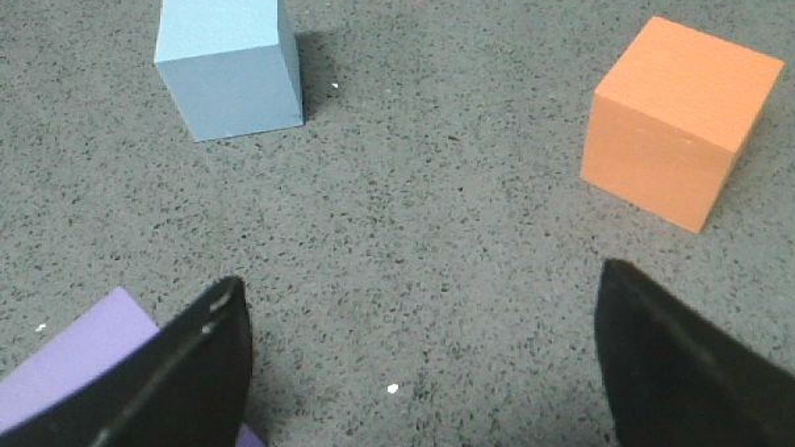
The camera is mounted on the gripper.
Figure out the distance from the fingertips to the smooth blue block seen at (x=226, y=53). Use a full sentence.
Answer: Measured at the fingertips, my distance to the smooth blue block seen at (x=226, y=53) is 23.1 centimeters.
